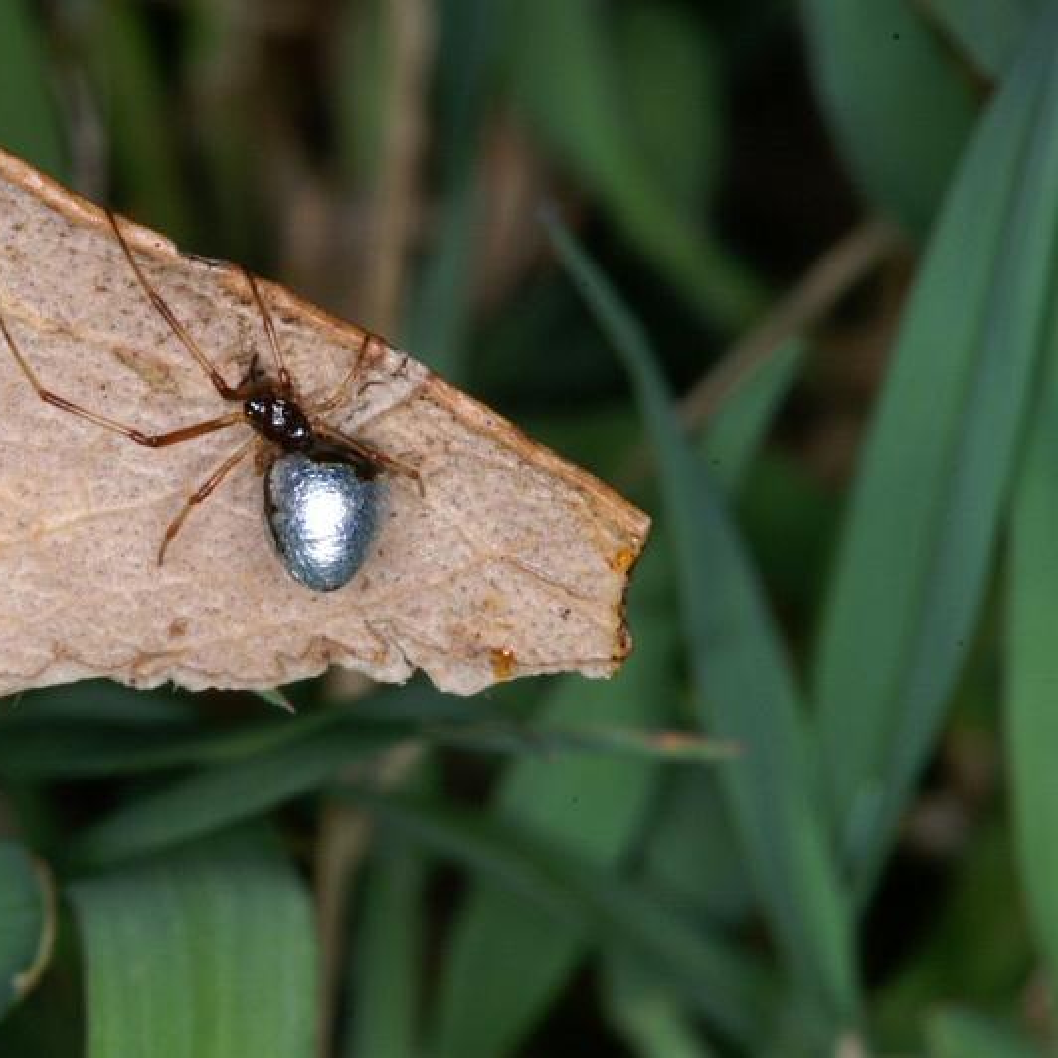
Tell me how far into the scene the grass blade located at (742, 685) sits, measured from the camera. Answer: I'd estimate 0.046 m.
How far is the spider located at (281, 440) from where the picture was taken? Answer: That's 0.038 m.
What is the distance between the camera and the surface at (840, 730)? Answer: Close to 0.047 m.
